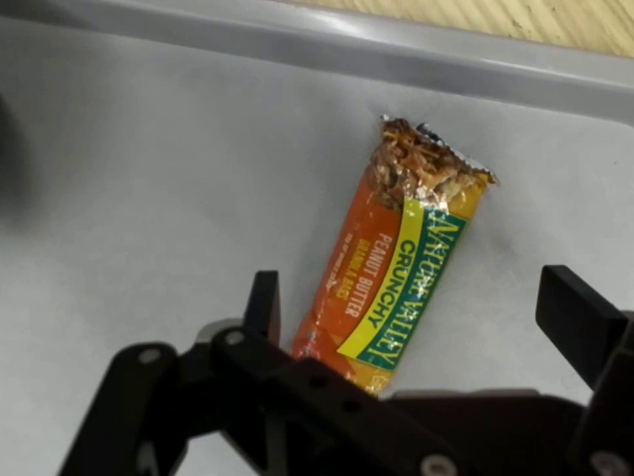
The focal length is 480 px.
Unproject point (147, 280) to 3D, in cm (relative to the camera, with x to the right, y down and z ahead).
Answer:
(-7.5, 1.9, 21.4)

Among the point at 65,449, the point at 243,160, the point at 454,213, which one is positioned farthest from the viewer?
the point at 65,449

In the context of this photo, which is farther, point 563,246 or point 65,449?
point 65,449

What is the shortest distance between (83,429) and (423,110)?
159 millimetres

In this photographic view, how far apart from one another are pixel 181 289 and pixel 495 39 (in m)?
0.160

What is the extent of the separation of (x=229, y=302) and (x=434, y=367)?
0.096 m

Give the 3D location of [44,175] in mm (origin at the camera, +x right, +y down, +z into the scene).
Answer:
(-116, -27, 205)

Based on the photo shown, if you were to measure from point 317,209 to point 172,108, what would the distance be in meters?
0.072

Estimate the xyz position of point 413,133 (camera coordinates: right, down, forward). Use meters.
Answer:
(0.035, -0.038, 0.174)

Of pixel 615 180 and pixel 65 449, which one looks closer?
pixel 615 180

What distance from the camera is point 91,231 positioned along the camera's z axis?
21.0cm

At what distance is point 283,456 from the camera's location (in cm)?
9.6

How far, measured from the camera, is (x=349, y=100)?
191 millimetres

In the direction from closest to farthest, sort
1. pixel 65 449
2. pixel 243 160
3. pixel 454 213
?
pixel 454 213, pixel 243 160, pixel 65 449

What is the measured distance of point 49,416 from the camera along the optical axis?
0.233m

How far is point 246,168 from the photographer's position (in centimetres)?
20.0

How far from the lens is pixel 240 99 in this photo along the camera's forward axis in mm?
193

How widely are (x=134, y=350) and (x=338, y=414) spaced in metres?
0.053

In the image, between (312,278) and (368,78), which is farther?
(312,278)

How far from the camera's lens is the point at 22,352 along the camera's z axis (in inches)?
8.90

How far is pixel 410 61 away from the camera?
177 mm

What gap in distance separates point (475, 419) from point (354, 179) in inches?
4.93

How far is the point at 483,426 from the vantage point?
0.086 metres
